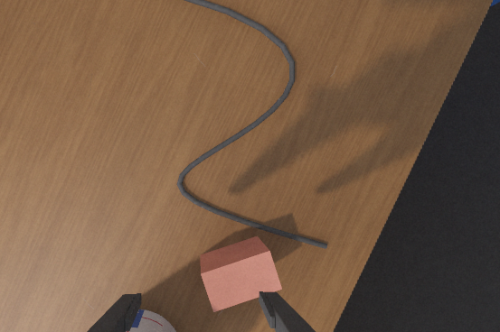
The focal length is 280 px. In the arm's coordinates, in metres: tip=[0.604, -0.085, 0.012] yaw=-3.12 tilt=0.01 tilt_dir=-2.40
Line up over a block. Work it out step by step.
Block: pixel (238, 273)
Going straight down, the gripper lands at: (199, 245)
Offset right in the image: about 0.027 m
Offset up in the image: about -0.009 m
Image right, in the arm's axes = (cos(yaw), sin(yaw)) = (cos(-3.12), sin(-3.12)) = (-1.000, -0.022)
Image up, in the arm's axes = (-sin(yaw), cos(yaw)) = (0.022, -1.000)
Move = offset right * image right + offset up * image up = 0.027 * (-1.000, -0.022) + (-0.009) * (0.022, -1.000) = (-0.027, 0.008) m
Target = tip + move = (0.604, -0.085) + (-0.027, 0.008) = (0.577, -0.077) m
Distance to move = sqrt((-0.027)^2 + 0.008^2) = 0.028 m
Already lined up (within 0.02 m)? 0.028 >= 0.02, so no
